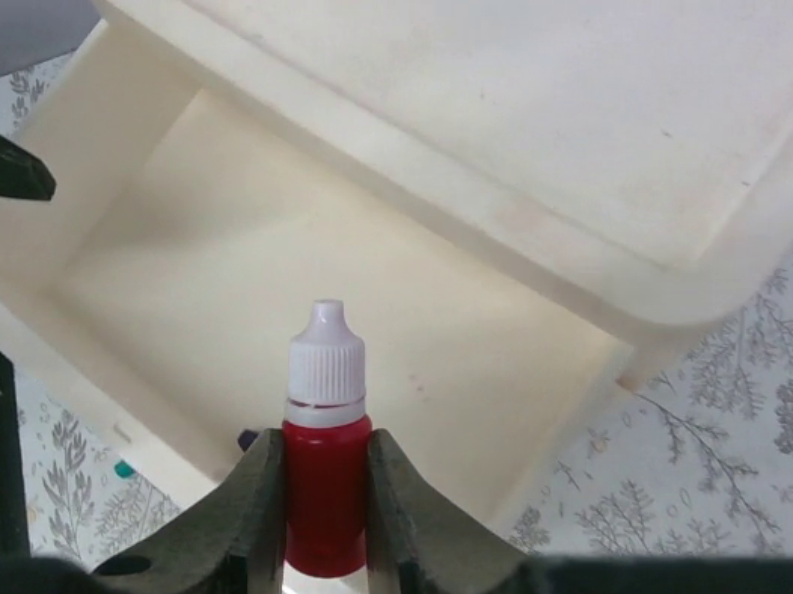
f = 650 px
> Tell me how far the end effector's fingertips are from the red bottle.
About 0.7 in.
